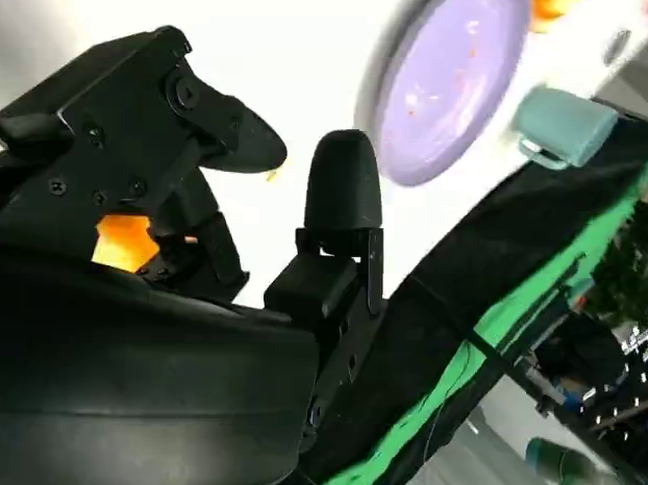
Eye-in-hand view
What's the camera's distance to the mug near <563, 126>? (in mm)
503 millimeters
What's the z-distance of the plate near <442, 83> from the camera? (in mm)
377 millimeters
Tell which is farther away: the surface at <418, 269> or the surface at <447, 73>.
the surface at <418, 269>
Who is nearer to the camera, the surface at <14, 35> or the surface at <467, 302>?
the surface at <14, 35>
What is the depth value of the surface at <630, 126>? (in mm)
977 millimeters
